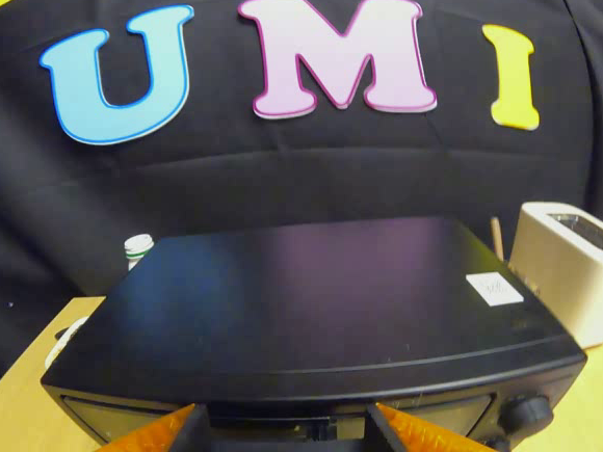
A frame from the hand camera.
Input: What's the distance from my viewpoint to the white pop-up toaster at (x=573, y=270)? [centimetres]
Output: 32 cm
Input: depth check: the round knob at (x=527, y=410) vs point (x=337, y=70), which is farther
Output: point (x=337, y=70)
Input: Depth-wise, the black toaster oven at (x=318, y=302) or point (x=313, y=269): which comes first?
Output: the black toaster oven at (x=318, y=302)
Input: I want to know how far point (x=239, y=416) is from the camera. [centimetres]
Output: 13 cm
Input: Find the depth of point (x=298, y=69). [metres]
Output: 0.59 m
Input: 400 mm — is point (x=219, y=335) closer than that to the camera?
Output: yes
